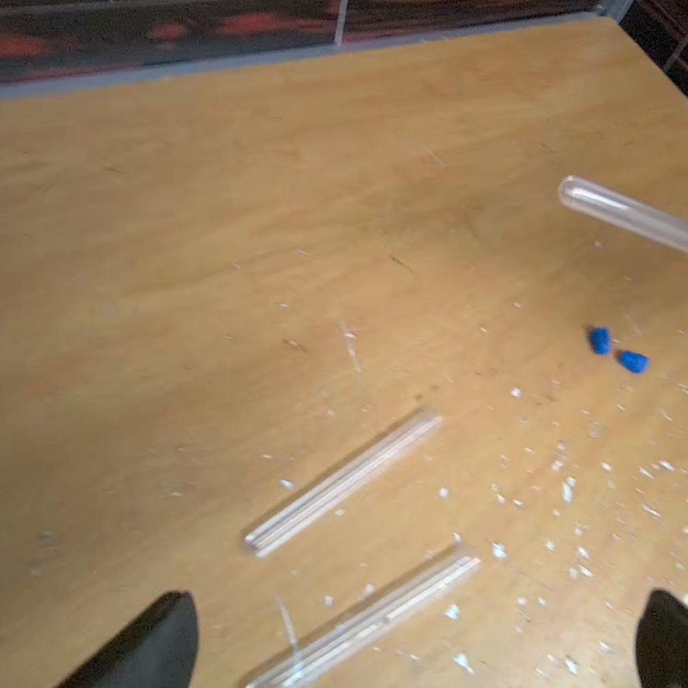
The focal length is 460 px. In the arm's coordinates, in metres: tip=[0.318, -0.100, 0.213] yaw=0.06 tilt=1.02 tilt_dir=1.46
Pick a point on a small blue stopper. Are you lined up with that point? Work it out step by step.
Small blue stopper: at (629, 359)
Spot straight below the gripper: (313, 633)
Gap right in the picture ~ 0.263 m
Gap up in the picture ~ 0.204 m
Picture right, in the arm's axes = (cos(yaw), sin(yaw)) = (cos(0.06), sin(0.06)) = (0.998, 0.060)
Picture up, in the arm's axes = (-sin(yaw), cos(yaw)) = (-0.060, 0.998)
Move = gap right * picture right + gap up * picture up = 0.263 * (0.998, 0.060) + 0.204 * (-0.060, 0.998) = (0.250, 0.219) m
Goal = tip + move = (0.318, -0.100) + (0.250, 0.219) = (0.568, 0.119) m
Length of the move = sqrt(0.250**2 + 0.219**2) = 0.332 m
Lined up (within 0.02 m)? 0.332 >= 0.02, so no
